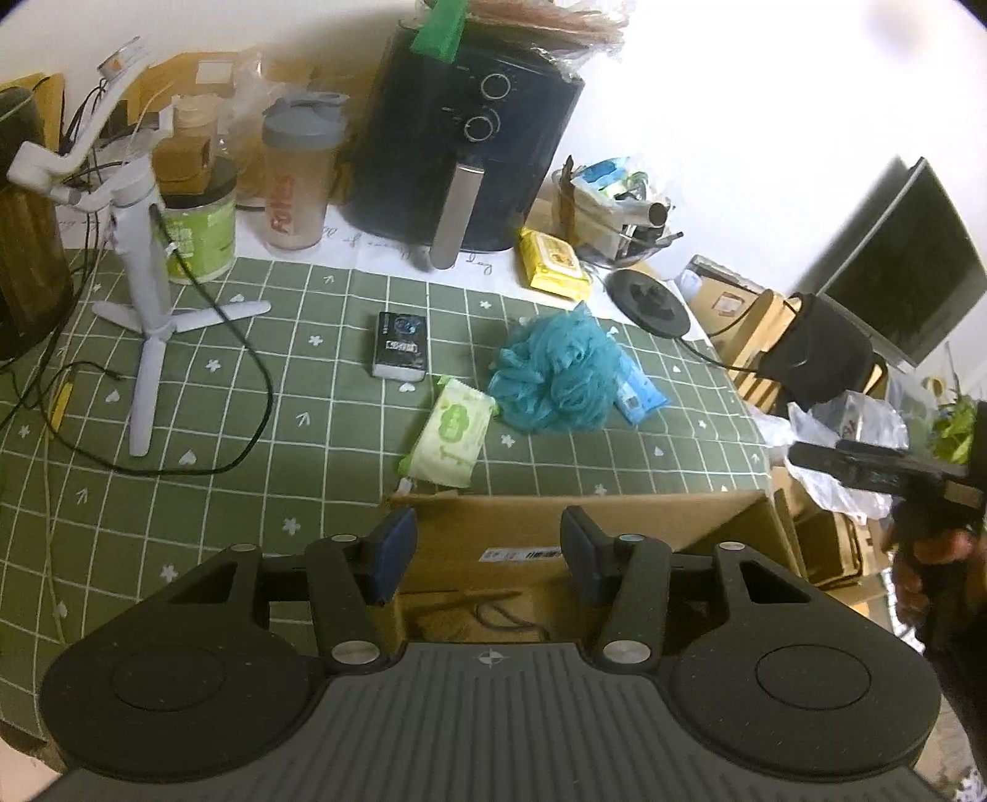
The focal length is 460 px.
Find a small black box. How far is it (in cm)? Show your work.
Pixel: (402, 335)
Edges: (375, 344), (427, 350)
Apparent size = √((427 − 375)² + (350 − 344)²) = 52 px
Physical size ≈ 5.2 cm
Depth = focal length × physical size ÷ apparent size = 460 × 5.2 ÷ 52 = 46.0 cm
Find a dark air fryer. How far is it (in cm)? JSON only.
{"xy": [457, 143], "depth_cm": 46.2}
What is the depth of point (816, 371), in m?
0.706
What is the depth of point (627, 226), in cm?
61.6
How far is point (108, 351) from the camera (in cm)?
34.2
